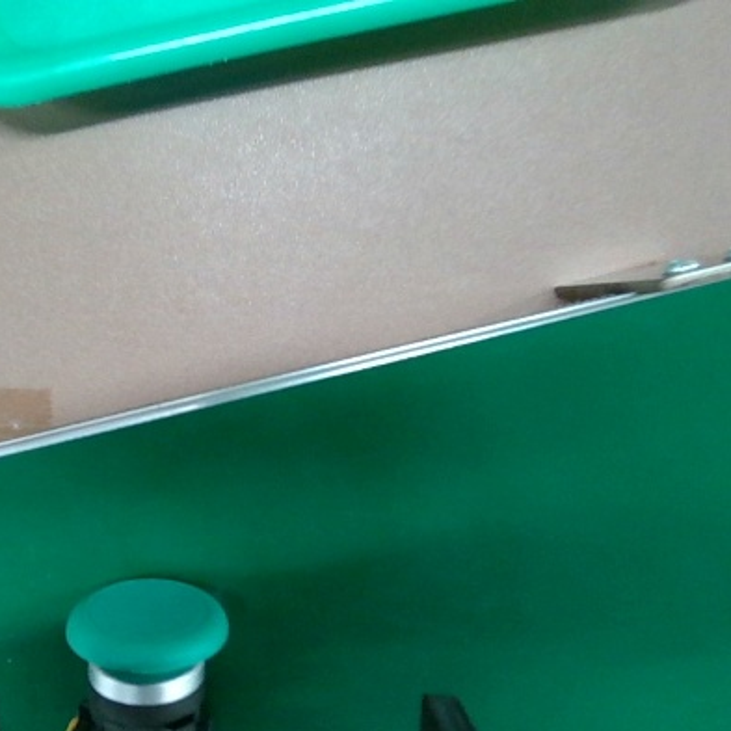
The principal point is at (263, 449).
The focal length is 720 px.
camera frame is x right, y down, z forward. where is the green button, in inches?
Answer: (-1.1, 1.7, 6.8)
